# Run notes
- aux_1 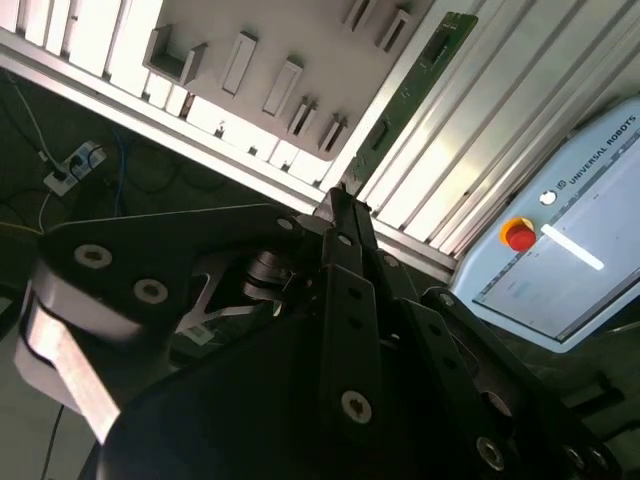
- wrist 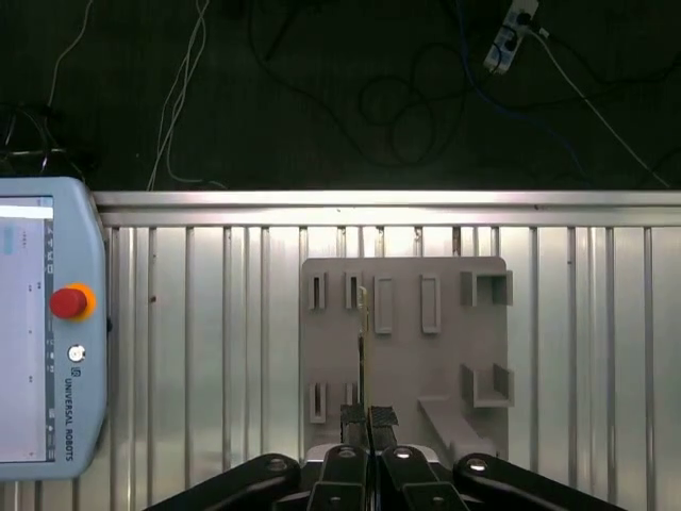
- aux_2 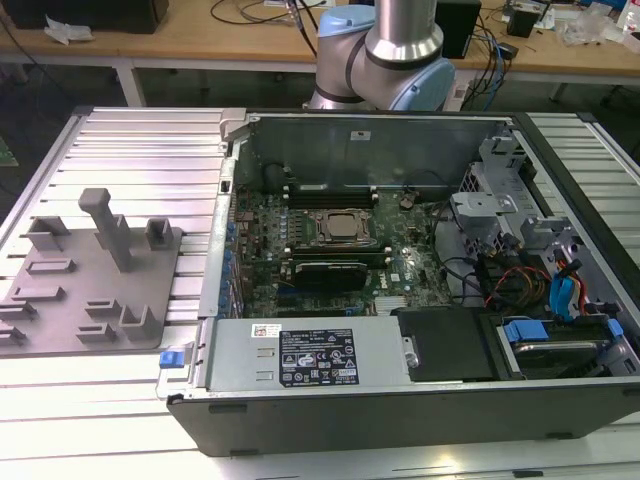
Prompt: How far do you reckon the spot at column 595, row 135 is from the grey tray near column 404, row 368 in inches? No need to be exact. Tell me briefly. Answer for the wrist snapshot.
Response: Roughly 48 in.

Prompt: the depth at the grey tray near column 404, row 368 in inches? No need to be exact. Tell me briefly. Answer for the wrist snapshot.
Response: Approximately 17 in.

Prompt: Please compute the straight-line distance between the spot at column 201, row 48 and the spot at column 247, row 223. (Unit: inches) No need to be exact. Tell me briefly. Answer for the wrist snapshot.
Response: About 44 in, straight-line.

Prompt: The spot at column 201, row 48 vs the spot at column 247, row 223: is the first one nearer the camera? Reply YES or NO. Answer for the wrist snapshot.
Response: NO

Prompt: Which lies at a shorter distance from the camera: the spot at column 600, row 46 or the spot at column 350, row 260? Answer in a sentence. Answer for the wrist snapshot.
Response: The spot at column 350, row 260 is nearer the lens.

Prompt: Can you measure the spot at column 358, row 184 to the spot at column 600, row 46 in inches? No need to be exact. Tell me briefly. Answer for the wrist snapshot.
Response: About 34 in, straight-line.

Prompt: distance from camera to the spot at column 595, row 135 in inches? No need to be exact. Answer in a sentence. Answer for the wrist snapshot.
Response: The spot at column 595, row 135 sits about 50 in away.

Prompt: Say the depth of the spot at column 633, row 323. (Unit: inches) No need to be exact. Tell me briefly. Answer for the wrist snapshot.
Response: About 17 in from the camera.

